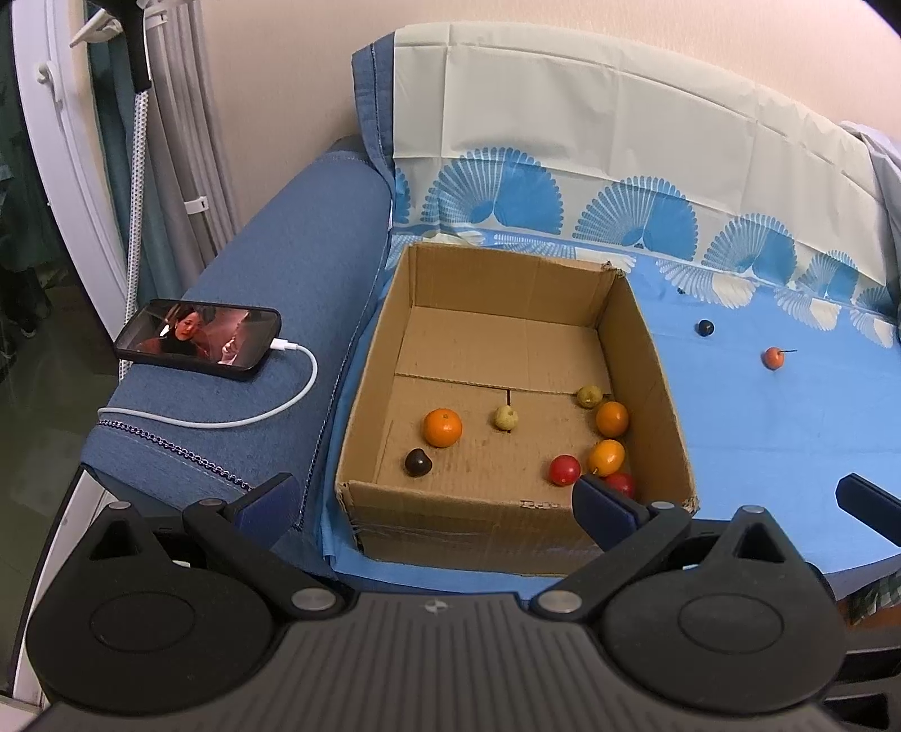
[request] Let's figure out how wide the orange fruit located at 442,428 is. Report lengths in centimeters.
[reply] Close to 3.8 cm.
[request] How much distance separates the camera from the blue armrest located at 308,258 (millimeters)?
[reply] Roughly 450 mm from the viewpoint.
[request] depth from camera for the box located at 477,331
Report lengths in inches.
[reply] Around 21.2 in.
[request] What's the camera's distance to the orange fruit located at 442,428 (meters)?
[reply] About 0.403 m.
